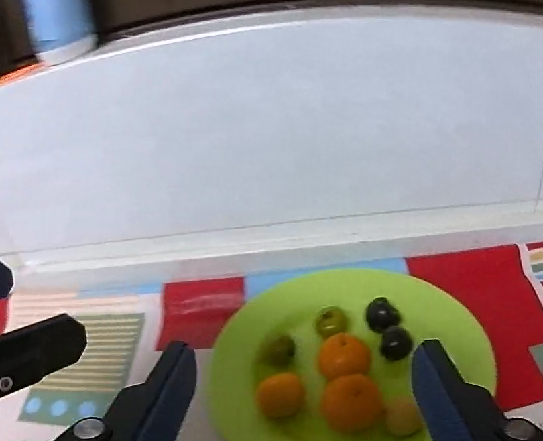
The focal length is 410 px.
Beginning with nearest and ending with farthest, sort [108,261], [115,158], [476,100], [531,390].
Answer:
[531,390]
[476,100]
[115,158]
[108,261]

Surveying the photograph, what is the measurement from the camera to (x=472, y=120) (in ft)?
1.081

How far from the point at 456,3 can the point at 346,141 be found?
18.1 centimetres

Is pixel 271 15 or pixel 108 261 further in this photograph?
pixel 108 261

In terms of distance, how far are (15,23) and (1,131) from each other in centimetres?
12.2

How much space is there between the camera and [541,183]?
14.11 inches

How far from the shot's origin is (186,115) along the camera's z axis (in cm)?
33.5

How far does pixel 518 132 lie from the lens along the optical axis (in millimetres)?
332

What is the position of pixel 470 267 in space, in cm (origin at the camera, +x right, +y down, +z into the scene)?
(19.2, 4.4, 36.5)

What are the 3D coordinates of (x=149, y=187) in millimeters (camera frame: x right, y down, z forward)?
(-113, -31, 370)

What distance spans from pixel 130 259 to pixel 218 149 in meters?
0.148

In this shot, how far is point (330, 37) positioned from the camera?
0.299 metres

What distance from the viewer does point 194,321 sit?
14.48 inches

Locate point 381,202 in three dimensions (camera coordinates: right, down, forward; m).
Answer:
(0.101, -0.017, 0.375)

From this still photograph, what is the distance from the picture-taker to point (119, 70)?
31.3cm

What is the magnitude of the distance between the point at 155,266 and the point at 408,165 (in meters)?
0.259

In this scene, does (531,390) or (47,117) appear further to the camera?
(47,117)

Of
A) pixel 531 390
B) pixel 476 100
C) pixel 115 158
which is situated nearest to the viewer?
pixel 531 390

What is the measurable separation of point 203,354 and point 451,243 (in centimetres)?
25.4

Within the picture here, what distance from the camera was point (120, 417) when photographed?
0.083 m

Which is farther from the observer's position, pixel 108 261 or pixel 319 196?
pixel 108 261

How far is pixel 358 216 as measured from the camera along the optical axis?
1.255 feet

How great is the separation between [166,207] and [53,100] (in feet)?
0.486
